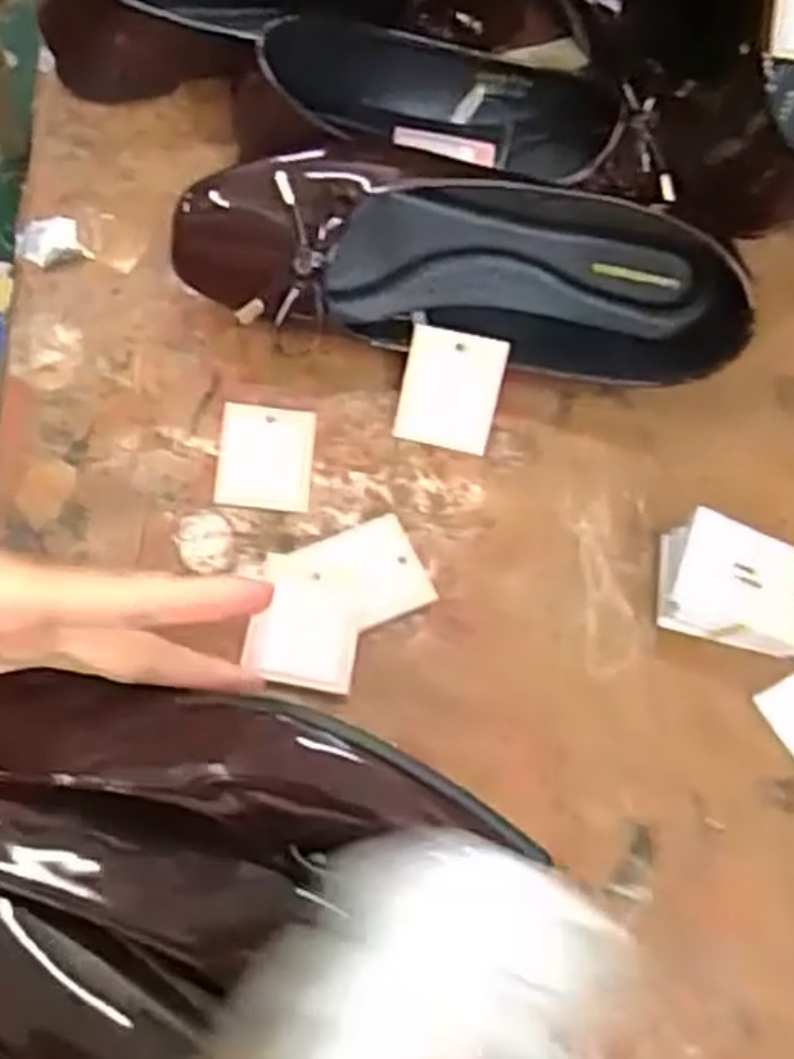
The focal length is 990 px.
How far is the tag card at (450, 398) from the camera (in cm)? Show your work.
Edge pixels: (465, 332), (439, 449)
Physical size across the line of sight ≈ 5.2 cm
Size in pixels = sqrt((465 - 439)^2 + (449 - 332)^2) = 120 px
Distance from the camera = focal length * physical size / size in pixels = 990 * 5.2 / 120 = 42.9 cm
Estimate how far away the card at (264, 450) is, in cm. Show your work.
Edge pixels: (270, 406), (259, 510)
Physical size across the line of sight ≈ 4.5 cm
Size in pixels = sqrt((270 - 259)^2 + (510 - 406)^2) = 105 px
Distance from the camera = focal length * physical size / size in pixels = 990 * 4.5 / 105 = 42.4 cm
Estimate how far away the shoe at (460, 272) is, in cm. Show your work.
Edge pixels: (177, 203), (754, 324)
Physical size across the line of sight ≈ 25.8 cm
Size in pixels = sqrt((754 - 177)^2 + (324 - 203)^2) = 590 px
Distance from the camera = focal length * physical size / size in pixels = 990 * 25.8 / 590 = 43.3 cm
